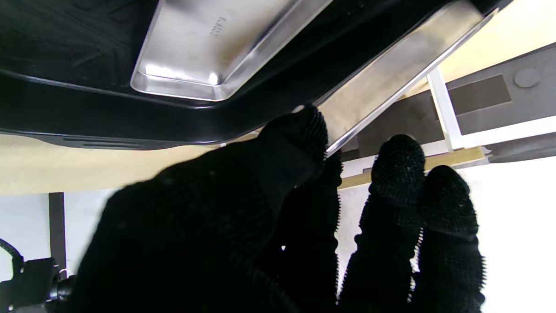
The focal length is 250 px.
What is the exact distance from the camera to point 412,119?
0.498m

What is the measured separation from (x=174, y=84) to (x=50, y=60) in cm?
11.6

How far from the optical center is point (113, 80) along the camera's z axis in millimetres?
285

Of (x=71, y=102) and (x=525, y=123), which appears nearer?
(x=71, y=102)

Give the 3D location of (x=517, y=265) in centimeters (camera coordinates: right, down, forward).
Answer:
(38.4, 17.5, 39.2)

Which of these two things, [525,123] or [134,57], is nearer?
[134,57]

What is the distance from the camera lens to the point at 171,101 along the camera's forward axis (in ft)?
1.145

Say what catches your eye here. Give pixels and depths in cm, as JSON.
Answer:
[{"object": "rectangular tray", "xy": [219, 35], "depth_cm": 25.0}]

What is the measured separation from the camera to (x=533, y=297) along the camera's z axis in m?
0.377

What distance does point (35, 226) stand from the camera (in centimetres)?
92.0

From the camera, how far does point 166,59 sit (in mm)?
269

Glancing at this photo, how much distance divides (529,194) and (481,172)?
71 mm

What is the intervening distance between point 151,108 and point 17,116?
12.8cm

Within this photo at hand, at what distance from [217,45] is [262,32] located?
4.9 centimetres

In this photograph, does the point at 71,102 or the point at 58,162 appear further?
the point at 58,162

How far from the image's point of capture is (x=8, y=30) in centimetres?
19.8

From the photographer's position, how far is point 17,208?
891mm

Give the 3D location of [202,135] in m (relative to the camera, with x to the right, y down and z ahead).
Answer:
(-0.112, -0.032, 0.376)
